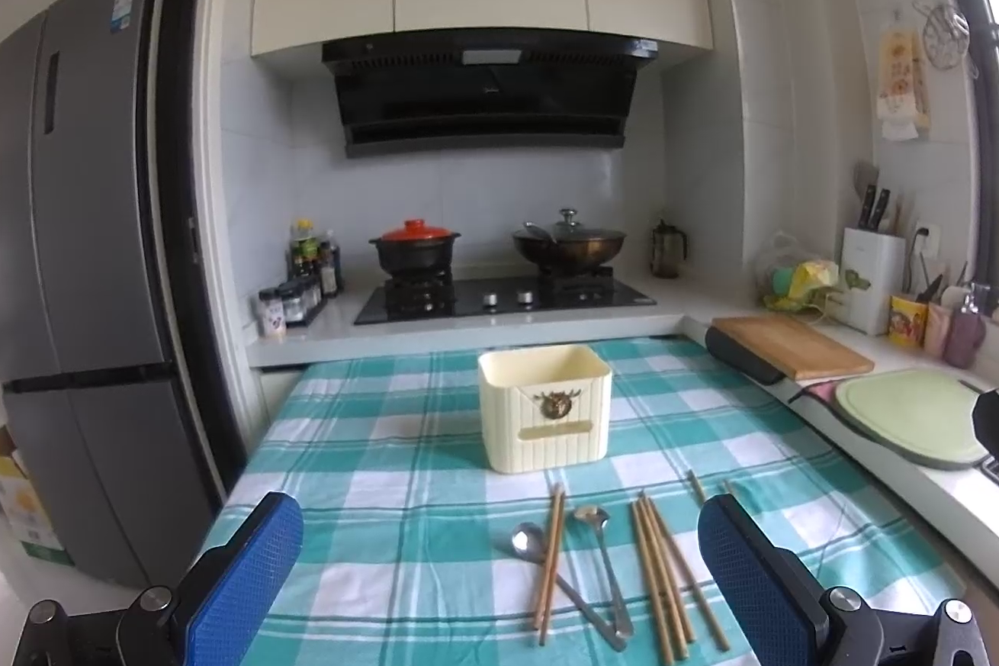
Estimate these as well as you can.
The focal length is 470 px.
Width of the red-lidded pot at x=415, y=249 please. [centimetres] about 19.9 cm
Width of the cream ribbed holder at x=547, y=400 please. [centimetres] about 16.3 cm
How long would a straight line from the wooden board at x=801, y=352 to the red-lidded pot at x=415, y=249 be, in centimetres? about 92.5 cm
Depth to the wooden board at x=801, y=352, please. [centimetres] about 74.2 cm
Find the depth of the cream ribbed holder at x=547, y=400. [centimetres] about 56.9 cm
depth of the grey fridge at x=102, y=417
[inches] about 36.0 in
